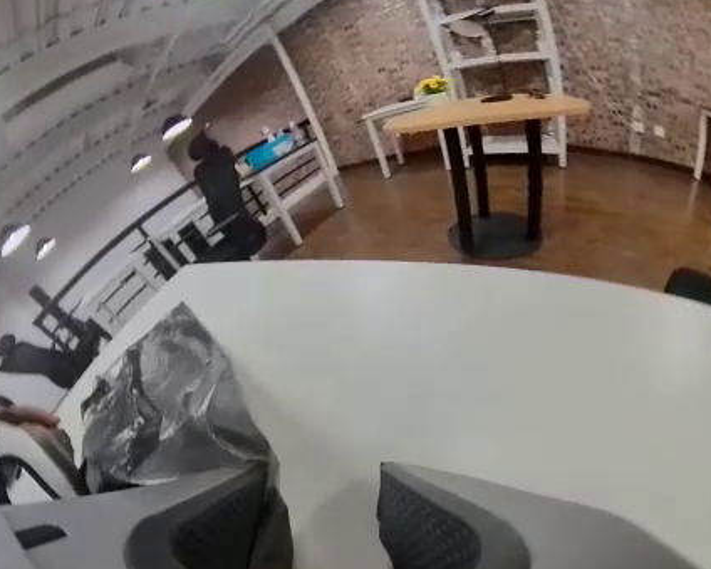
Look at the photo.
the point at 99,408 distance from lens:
20.0 cm
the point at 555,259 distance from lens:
120.6 cm
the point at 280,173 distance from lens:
379.7 cm
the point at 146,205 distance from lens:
517.0 cm
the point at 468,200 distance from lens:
129.0 cm
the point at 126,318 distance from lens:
202.6 cm
